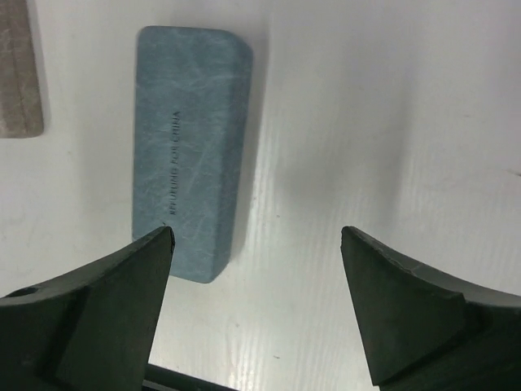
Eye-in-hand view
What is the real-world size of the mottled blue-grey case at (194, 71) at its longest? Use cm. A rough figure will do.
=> 16cm end to end.
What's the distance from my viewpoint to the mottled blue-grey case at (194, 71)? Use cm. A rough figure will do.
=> 18cm from the camera.
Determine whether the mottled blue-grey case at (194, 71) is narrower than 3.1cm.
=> no
